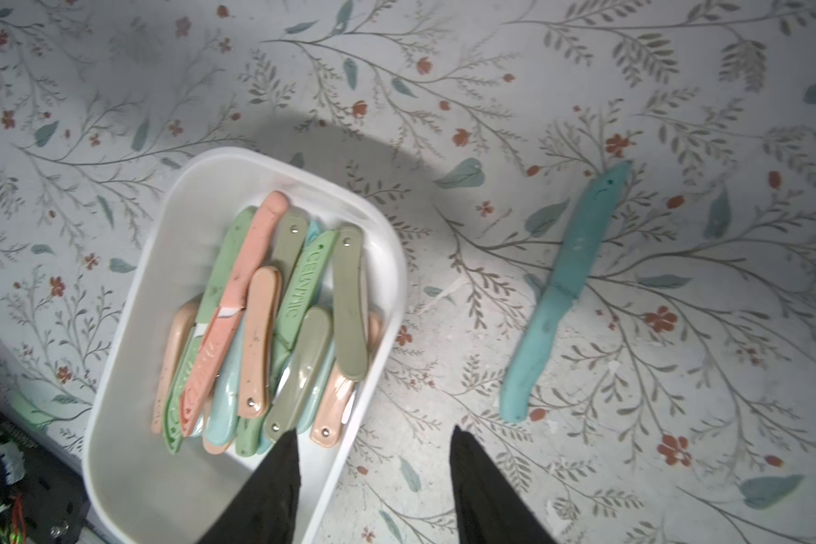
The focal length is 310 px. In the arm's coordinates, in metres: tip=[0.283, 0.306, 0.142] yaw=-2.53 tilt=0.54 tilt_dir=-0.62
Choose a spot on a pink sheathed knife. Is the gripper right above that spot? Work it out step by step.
Pink sheathed knife: pixel (250, 261)
Spot straight below the gripper: (419, 356)
Error right in the picture ≈ -0.123 m
Error up in the picture ≈ 0.064 m
Picture right, in the arm's axes = (cos(yaw), sin(yaw)) = (cos(-2.53), sin(-2.53)) = (-0.819, -0.574)
Picture up, in the arm's axes = (-sin(yaw), cos(yaw)) = (0.574, -0.819)
Move = error right × picture right + error up × picture up = -0.123 × (-0.819, -0.574) + 0.064 × (0.574, -0.819) = (0.137, 0.018) m
Target = tip + move = (0.283, 0.306) + (0.137, 0.018) = (0.420, 0.324) m
Length of the move = √(0.137² + 0.018²) = 0.138 m
Lined up (within 0.02 m)? 0.138 ≥ 0.02, so no
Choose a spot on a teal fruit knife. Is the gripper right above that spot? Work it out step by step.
Teal fruit knife: pixel (598, 203)
Spot straight below the gripper: (419, 356)
Error right in the picture ≈ 0.114 m
Error up in the picture ≈ 0.097 m
Picture right, in the arm's axes = (cos(yaw), sin(yaw)) = (cos(-2.53), sin(-2.53)) = (-0.819, -0.574)
Picture up, in the arm's axes = (-sin(yaw), cos(yaw)) = (0.574, -0.819)
Move = error right × picture right + error up × picture up = 0.114 × (-0.819, -0.574) + 0.097 × (0.574, -0.819) = (-0.038, -0.145) m
Target = tip + move = (0.283, 0.306) + (-0.038, -0.145) = (0.245, 0.161) m
Length of the move = √((-0.038)² + (-0.145)²) = 0.150 m
Lined up (within 0.02 m)? 0.150 ≥ 0.02, so no
